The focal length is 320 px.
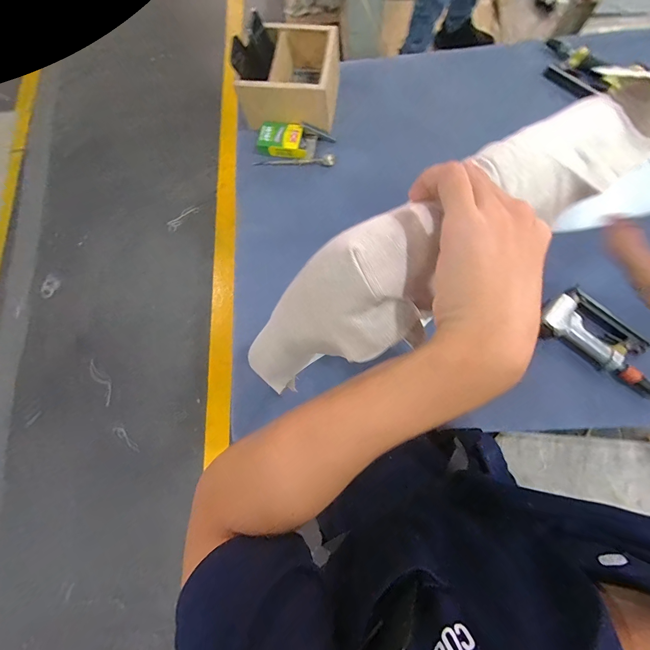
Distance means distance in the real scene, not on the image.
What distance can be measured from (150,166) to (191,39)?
105.3cm

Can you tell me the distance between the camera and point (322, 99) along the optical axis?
0.74 metres

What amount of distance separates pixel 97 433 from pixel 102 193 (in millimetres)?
1262

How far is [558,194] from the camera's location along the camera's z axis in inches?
11.74

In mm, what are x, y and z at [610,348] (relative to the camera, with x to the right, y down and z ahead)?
(582, 47, 653)

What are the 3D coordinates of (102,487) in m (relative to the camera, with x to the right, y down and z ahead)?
(-0.985, 0.718, 1.418)

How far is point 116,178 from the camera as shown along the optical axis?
175.4 centimetres

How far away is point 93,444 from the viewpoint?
1450 mm

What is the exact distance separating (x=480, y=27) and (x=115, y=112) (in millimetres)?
1852

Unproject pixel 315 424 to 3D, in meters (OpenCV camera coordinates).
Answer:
(-0.007, 0.069, 0.221)

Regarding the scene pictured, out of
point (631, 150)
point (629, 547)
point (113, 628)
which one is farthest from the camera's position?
point (113, 628)

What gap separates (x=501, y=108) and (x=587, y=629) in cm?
108.5

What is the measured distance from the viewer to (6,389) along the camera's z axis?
1.54m

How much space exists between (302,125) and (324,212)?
0.22 m

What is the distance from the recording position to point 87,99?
5.721ft

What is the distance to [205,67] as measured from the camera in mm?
2213

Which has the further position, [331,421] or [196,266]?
[196,266]

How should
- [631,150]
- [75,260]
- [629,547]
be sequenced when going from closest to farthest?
1. [629,547]
2. [631,150]
3. [75,260]

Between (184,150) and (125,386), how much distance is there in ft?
4.41

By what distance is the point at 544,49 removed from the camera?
0.83 metres

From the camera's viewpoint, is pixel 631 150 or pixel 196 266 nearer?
pixel 631 150

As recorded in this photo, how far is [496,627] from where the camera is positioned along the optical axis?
158 millimetres

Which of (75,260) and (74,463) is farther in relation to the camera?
(75,260)
